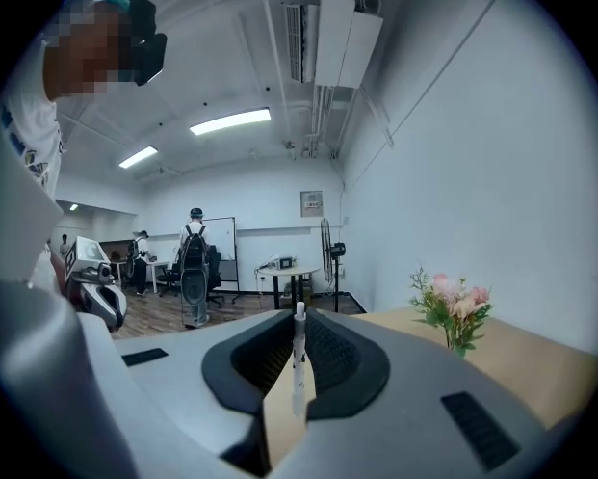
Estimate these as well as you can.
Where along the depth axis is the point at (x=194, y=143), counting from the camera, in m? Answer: Close to 2.311 m.
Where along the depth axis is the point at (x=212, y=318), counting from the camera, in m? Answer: Close to 1.943 m.
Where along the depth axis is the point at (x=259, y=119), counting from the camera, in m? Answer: Close to 1.635 m.
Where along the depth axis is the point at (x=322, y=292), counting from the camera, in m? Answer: Close to 2.952 m.
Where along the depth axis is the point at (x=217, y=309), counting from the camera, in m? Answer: Close to 2.251 m.
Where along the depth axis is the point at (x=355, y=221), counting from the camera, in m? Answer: Close to 2.344 m.
